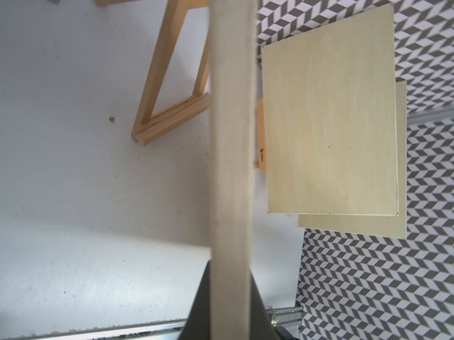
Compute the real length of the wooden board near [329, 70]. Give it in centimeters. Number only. 45.7
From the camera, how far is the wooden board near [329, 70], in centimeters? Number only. 49.8
